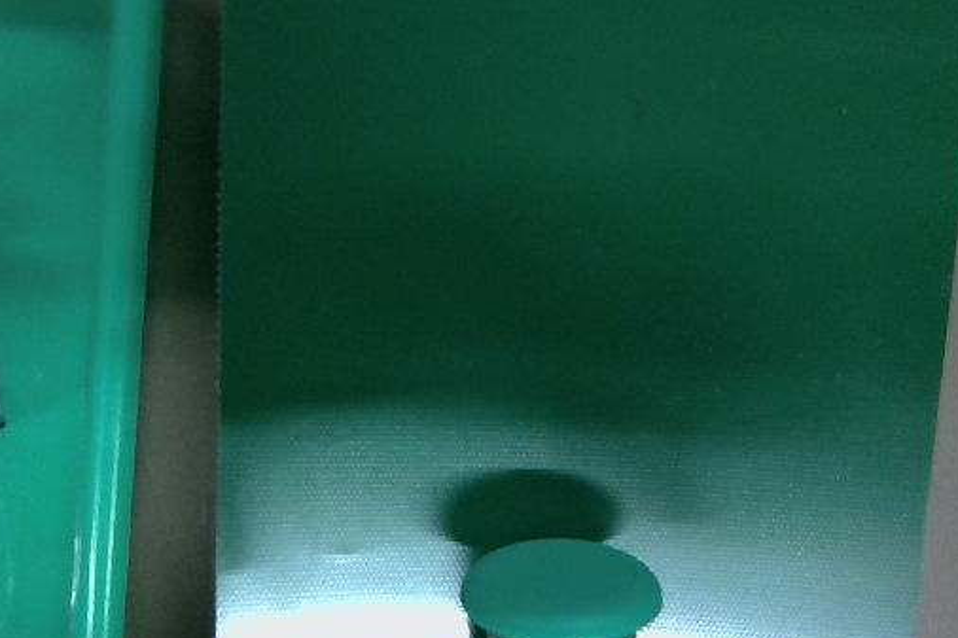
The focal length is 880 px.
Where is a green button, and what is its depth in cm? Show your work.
Location: (549, 593)
Edges: (462, 596), (661, 596)
Size in the image = 661 - 462 = 199 px
Physical size ~ 3.8 cm
Depth = focal length * physical size / size in the image = 880 * 3.8 / 199 = 16.8 cm
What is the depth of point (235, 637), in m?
0.188
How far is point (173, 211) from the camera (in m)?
0.241
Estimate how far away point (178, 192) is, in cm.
24.0
